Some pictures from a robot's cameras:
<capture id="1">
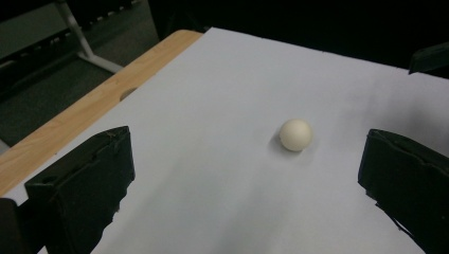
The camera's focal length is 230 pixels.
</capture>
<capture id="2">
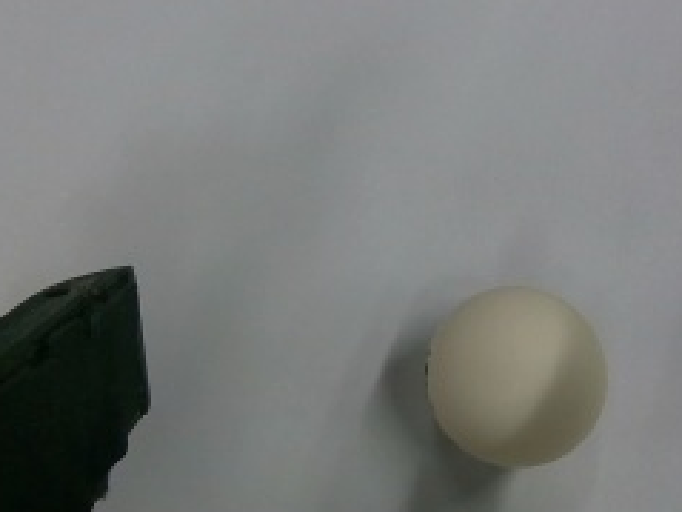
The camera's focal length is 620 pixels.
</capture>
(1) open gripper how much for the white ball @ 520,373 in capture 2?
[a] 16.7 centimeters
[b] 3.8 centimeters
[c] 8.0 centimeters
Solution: [b] 3.8 centimeters
